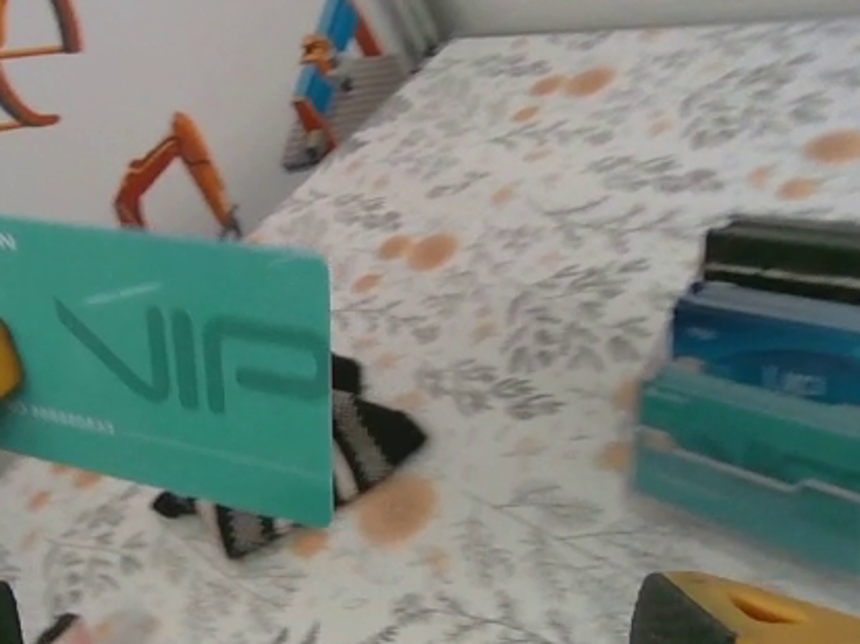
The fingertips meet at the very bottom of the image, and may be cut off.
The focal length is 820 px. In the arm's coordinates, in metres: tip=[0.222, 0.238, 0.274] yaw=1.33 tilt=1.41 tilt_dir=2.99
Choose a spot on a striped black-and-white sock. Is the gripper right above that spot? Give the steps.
Striped black-and-white sock: at (377, 439)
Spot straight below the gripper: below the picture
Error right in the picture ~ -0.099 m
Error up in the picture ~ 0.288 m
Picture right, in the arm's axes = (cos(yaw), sin(yaw)) = (cos(1.33), sin(1.33)) = (0.238, 0.971)
Picture up, in the arm's axes = (-sin(yaw), cos(yaw)) = (-0.971, 0.238)
Move = error right * picture right + error up * picture up = -0.099 * (0.238, 0.971) + 0.288 * (-0.971, 0.238) = (-0.303, -0.028) m
New position = tip + move = (0.222, 0.238) + (-0.303, -0.028) = (-0.081, 0.210) m
Length of the move = sqrt((-0.303)**2 + (-0.028)**2) = 0.304 m
Lined up (within 0.02 m)? 0.304 >= 0.02, so no
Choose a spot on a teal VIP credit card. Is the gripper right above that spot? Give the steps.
Teal VIP credit card: at (144, 364)
Spot straight below the gripper: below the picture
Error right in the picture ~ -0.037 m
Error up in the picture ~ 0.063 m
Picture right, in the arm's axes = (cos(yaw), sin(yaw)) = (cos(1.33), sin(1.33)) = (0.238, 0.971)
Picture up, in the arm's axes = (-sin(yaw), cos(yaw)) = (-0.971, 0.238)
Move = error right * picture right + error up * picture up = -0.037 * (0.238, 0.971) + 0.063 * (-0.971, 0.238) = (-0.070, -0.021) m
New position = tip + move = (0.222, 0.238) + (-0.070, -0.021) = (0.152, 0.217) m
Length of the move = sqrt((-0.070)**2 + (-0.021)**2) = 0.073 m
Lined up (within 0.02 m)? 0.073 >= 0.02, so no
